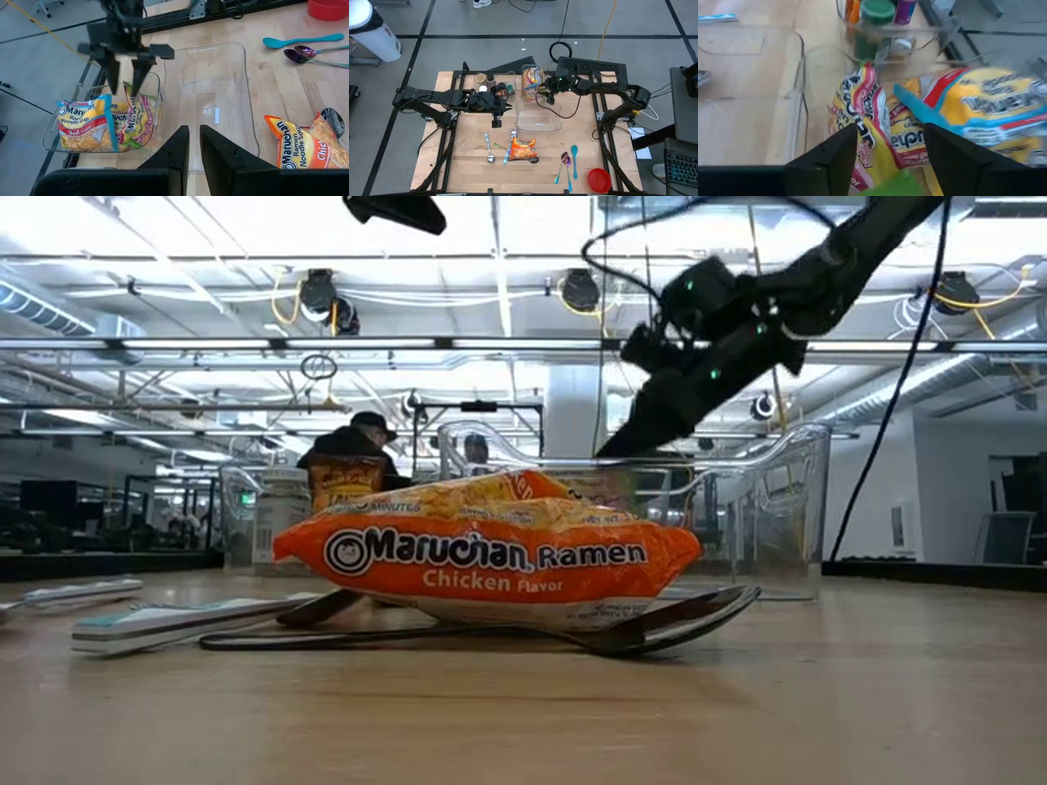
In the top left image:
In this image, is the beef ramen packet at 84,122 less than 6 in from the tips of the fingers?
no

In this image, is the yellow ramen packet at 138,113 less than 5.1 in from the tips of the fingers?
no

